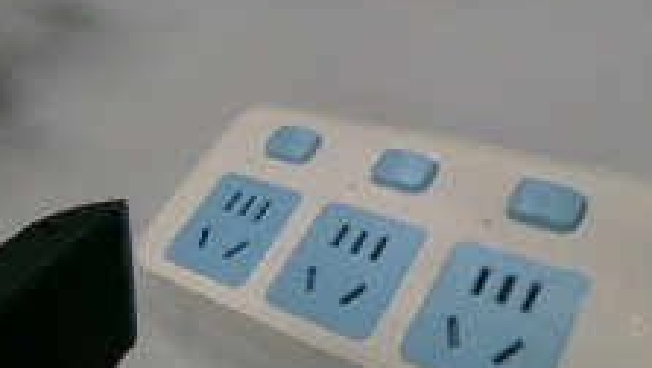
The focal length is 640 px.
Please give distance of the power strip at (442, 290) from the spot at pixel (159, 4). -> 28.2 centimetres
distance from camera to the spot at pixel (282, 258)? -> 17.5 centimetres
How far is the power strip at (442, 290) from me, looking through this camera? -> 14.9 centimetres
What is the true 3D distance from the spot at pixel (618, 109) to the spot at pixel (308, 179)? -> 10.2 centimetres
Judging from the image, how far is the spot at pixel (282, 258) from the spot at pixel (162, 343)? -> 6.5 centimetres
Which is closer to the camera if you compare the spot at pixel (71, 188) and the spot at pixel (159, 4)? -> The spot at pixel (71, 188)
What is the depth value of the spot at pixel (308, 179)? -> 19.0 centimetres
